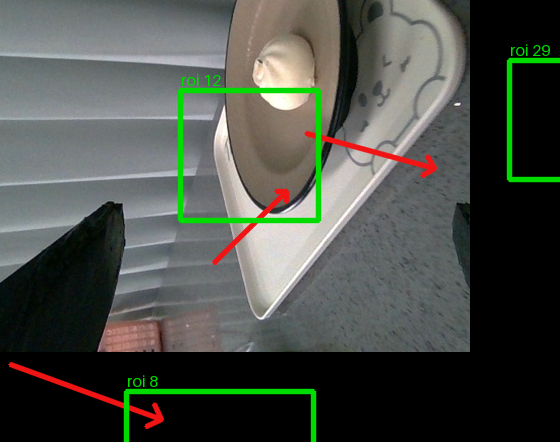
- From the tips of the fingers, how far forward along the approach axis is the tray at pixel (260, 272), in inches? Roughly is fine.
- 9in
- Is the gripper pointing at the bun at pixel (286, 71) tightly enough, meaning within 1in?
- no
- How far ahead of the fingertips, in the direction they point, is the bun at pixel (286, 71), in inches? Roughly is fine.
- 8in
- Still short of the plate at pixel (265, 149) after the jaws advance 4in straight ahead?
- yes
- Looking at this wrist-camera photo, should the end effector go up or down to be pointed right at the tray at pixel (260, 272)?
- down
